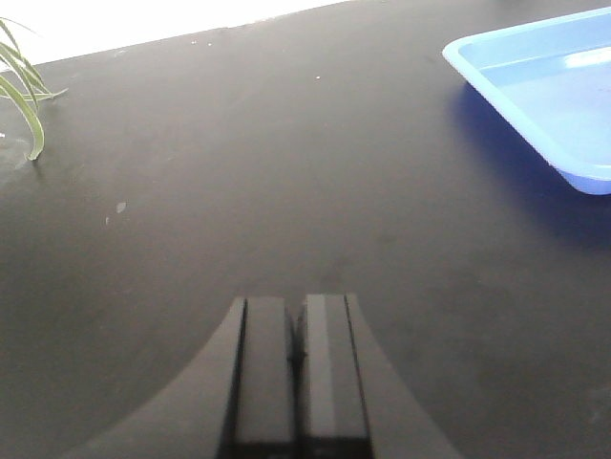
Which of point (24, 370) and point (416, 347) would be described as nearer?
point (416, 347)

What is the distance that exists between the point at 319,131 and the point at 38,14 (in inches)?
23.73

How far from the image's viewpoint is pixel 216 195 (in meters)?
0.39

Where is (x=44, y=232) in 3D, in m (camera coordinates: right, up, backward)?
(-0.212, -0.020, -0.396)

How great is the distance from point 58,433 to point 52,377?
0.130 feet

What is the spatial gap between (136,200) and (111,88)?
0.31 meters

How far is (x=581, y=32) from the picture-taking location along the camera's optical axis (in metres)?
0.47

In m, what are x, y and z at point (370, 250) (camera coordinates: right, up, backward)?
(0.048, -0.027, -0.306)

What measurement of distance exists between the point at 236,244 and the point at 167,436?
0.27 m

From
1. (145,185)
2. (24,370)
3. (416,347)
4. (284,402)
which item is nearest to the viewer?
(284,402)

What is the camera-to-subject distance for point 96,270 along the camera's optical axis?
0.34m

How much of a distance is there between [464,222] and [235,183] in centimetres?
19.0

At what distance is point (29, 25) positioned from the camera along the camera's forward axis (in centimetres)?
77.9

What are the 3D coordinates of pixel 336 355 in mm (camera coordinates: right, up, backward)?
(7, -27, -89)

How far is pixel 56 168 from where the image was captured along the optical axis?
0.49m

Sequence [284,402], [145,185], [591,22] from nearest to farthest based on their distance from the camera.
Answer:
[284,402] < [145,185] < [591,22]

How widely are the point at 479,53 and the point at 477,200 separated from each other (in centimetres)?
21.7

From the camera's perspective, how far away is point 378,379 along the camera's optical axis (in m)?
0.08

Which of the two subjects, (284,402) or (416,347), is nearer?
(284,402)

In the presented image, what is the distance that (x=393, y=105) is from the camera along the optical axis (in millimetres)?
456

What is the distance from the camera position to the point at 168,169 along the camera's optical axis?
0.44m

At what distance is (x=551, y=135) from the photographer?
367 mm

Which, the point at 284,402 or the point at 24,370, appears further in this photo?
the point at 24,370
